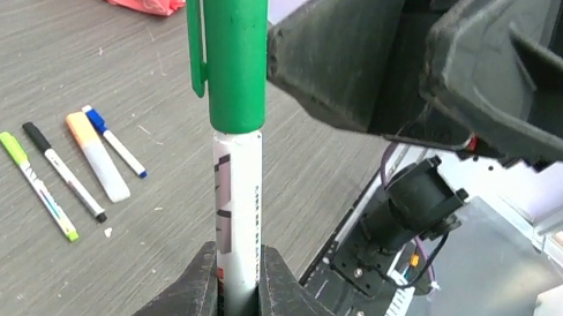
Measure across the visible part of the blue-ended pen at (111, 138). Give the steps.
True span: about 11.1 cm
Edge pixels: (84, 106), (144, 177)
Span in the image = sqrt((144 - 84)^2 + (177 - 106)^2) = 93 px
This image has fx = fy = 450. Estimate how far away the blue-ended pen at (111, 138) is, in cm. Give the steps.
Distance = focal length * true span / span in the image = 450 * 11.1 / 93 = 53.7 cm
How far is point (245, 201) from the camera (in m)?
0.094
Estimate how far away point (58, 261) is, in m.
0.436
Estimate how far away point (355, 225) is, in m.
0.614
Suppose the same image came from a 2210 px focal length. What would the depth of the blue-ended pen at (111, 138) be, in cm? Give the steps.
Distance = focal length * true span / span in the image = 2210 * 11.1 / 93 = 263.8 cm
